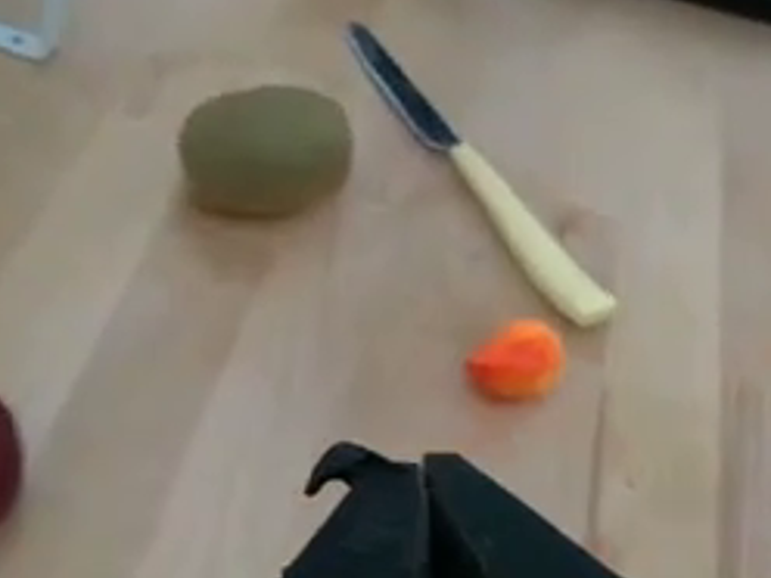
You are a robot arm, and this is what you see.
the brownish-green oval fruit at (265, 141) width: 6.8 centimeters
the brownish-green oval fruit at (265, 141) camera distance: 40.3 centimeters
